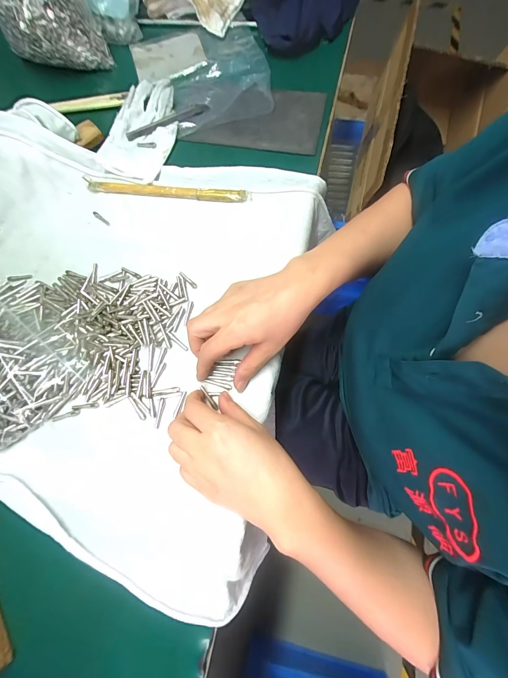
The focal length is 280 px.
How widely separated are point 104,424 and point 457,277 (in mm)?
346

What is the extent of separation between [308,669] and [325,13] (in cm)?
141.5

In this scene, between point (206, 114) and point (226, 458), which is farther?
point (206, 114)

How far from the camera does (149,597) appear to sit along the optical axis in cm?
24.6

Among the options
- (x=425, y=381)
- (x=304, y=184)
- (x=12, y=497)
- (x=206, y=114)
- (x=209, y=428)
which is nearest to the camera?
(x=425, y=381)

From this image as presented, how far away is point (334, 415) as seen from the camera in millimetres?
397

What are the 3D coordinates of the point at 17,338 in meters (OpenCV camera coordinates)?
(-0.257, 0.000, 0.310)

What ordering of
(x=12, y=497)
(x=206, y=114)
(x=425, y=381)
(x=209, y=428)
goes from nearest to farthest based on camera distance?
(x=425, y=381) < (x=209, y=428) < (x=12, y=497) < (x=206, y=114)

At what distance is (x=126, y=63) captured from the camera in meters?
0.454

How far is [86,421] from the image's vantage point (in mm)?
302

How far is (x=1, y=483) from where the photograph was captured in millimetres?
283

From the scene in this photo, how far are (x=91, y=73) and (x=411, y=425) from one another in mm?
664

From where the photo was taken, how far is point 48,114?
0.366 m

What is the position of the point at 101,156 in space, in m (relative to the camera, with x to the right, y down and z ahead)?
(-0.203, -0.243, 0.379)

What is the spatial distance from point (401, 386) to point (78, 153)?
1.534 ft

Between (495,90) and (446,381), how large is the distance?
60.9 centimetres

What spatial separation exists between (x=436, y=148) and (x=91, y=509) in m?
1.020

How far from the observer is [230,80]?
416mm

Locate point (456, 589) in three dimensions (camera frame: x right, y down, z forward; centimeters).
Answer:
(15.1, 18.7, 21.0)

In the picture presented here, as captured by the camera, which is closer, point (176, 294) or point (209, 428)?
point (209, 428)

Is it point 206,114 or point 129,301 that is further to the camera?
point 206,114

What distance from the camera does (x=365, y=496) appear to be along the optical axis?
383mm

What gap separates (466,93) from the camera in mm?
600
